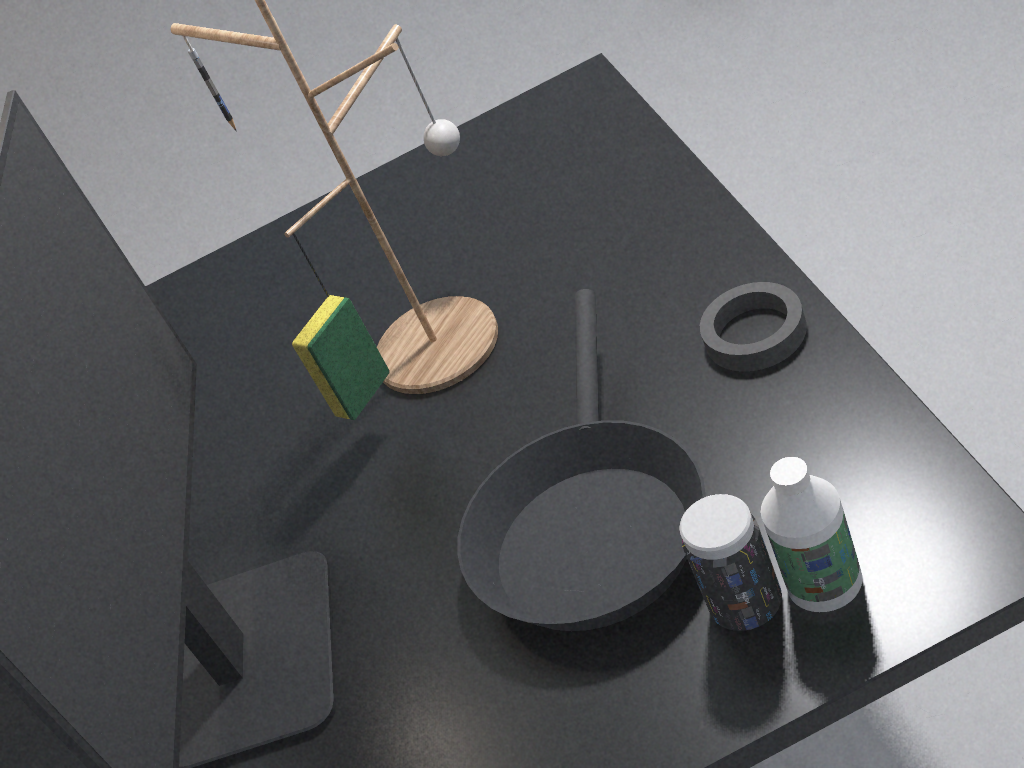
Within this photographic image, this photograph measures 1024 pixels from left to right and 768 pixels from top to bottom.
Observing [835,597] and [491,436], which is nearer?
[835,597]

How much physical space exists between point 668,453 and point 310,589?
379mm

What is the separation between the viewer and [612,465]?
4.986 ft

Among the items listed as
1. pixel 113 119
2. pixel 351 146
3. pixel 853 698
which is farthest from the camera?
pixel 113 119

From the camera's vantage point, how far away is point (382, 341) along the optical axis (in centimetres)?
176.6

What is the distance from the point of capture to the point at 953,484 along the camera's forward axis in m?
1.375

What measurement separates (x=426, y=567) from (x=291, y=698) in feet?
0.595

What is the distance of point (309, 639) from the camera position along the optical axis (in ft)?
4.884

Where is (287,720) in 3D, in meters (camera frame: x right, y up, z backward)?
(-0.206, -0.309, -1.427)

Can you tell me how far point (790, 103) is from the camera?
9.922ft

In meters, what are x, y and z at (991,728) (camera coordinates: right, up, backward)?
(0.606, -0.436, -1.964)

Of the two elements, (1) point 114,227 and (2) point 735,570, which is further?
(1) point 114,227

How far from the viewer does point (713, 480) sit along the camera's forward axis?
147.2 centimetres

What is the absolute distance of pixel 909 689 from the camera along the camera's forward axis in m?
2.042

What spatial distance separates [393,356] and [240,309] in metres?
0.285

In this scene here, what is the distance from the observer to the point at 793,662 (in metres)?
1.301

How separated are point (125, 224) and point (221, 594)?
2.140 meters
